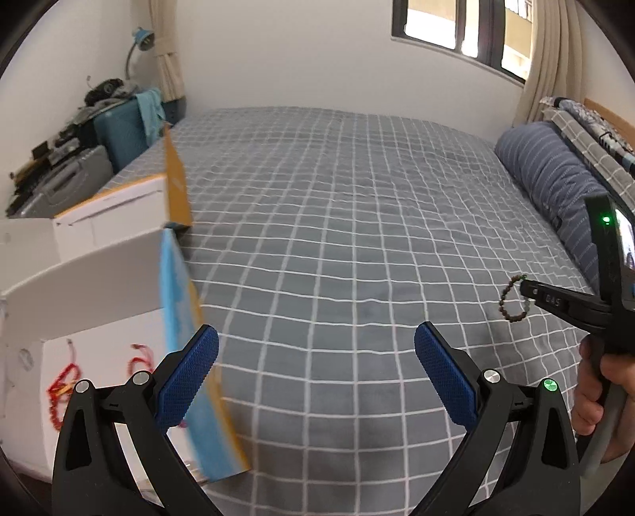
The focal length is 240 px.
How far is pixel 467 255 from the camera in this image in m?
0.383

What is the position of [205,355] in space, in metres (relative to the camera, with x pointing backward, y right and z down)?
(-0.094, -0.048, 0.042)

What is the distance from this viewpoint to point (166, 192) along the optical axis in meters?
0.213

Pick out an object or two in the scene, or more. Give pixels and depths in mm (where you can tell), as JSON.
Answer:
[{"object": "bedspread", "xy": [337, 246], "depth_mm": 379}, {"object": "teal suitcase", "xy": [122, 131]}, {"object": "bracelet", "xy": [512, 297]}, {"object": "open white box", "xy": [93, 257]}, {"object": "window", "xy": [456, 24]}]

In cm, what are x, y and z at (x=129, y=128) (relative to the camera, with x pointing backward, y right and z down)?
(-63.4, -71.9, -51.1)

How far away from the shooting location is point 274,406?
20.4 cm

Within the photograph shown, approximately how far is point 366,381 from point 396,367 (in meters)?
0.037

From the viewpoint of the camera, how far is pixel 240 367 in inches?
9.05

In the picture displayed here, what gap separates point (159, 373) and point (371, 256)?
1.097 feet

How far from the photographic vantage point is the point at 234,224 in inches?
16.36

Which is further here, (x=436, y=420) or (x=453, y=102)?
(x=453, y=102)

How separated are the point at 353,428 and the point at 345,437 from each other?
0.011 metres

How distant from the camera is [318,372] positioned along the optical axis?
0.763ft

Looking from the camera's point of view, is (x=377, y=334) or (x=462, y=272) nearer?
(x=377, y=334)

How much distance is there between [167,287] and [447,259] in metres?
0.395

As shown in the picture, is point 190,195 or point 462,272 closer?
point 462,272

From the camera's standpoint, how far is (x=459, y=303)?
0.980ft

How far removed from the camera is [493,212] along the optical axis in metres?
0.511
